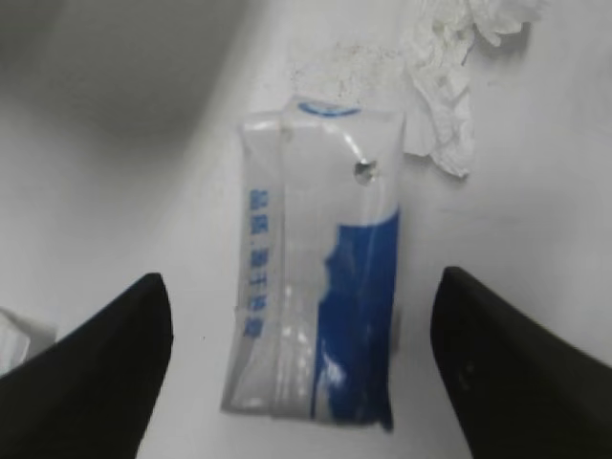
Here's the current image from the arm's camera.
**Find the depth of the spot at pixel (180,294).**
About 19.7 cm from the camera.

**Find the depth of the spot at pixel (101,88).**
About 19.6 cm from the camera.

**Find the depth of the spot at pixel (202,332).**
About 19.7 cm from the camera.

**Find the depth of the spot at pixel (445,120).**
About 18.1 cm from the camera.

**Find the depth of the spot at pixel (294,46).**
About 18.6 cm from the camera.

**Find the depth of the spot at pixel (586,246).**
About 17.9 cm from the camera.

